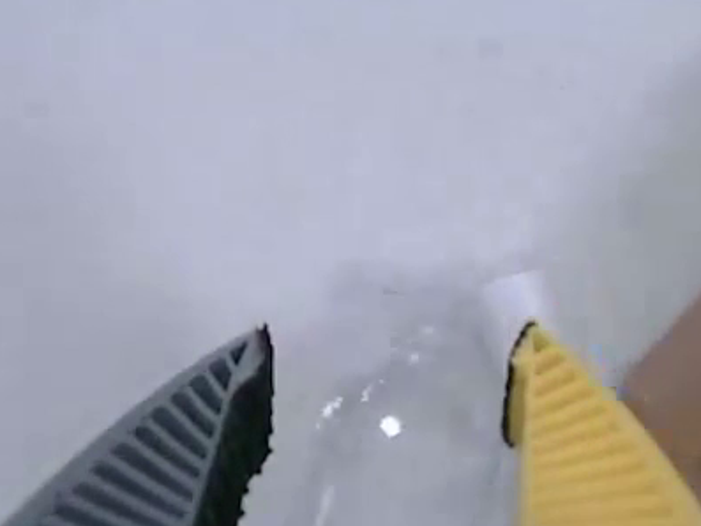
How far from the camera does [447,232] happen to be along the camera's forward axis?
0.560 feet

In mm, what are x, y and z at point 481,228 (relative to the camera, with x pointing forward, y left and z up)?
(168, -28, 7)

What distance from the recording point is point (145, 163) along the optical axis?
19.2 cm

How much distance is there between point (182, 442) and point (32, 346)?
12.1 centimetres

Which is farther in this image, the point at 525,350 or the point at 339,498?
the point at 339,498

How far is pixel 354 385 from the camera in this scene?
7.14 inches

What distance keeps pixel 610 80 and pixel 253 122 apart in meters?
0.078

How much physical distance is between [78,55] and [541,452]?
0.149 m

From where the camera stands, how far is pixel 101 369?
0.202 m

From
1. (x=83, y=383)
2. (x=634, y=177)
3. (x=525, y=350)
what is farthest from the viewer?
(x=83, y=383)

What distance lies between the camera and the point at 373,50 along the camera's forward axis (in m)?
0.171

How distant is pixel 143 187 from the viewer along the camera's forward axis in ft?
0.632

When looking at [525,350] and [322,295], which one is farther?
[322,295]

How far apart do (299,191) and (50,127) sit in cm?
6.9

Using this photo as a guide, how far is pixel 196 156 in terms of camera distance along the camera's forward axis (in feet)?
0.615

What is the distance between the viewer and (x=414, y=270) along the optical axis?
17.4 cm

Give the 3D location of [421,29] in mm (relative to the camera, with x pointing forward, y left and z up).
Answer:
(167, -15, 50)

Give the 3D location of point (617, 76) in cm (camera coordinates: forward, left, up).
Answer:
(15.7, -5.2, 3.7)

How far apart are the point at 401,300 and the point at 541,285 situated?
3.0 centimetres

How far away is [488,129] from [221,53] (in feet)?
0.211

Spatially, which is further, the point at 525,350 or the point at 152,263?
the point at 152,263

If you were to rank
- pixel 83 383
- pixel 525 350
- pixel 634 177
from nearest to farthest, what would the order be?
pixel 525 350
pixel 634 177
pixel 83 383

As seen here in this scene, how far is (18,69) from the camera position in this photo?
0.200 m
